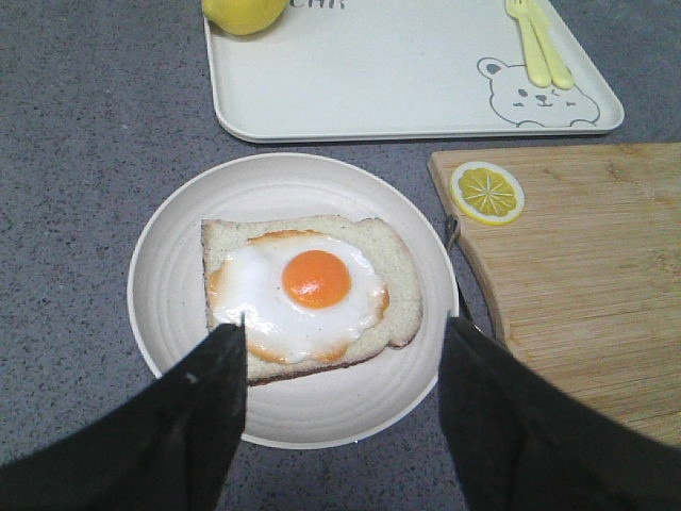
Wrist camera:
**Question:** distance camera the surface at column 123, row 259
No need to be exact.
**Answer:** In camera coordinates, the surface at column 123, row 259 has a depth of 33 cm.

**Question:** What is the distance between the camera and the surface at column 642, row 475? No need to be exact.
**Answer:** The range from the camera to the surface at column 642, row 475 is 6 cm.

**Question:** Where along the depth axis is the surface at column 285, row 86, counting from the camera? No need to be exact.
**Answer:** The distance between the lens and the surface at column 285, row 86 is 45 cm.

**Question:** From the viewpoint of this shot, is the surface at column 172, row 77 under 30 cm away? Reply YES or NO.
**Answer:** NO.

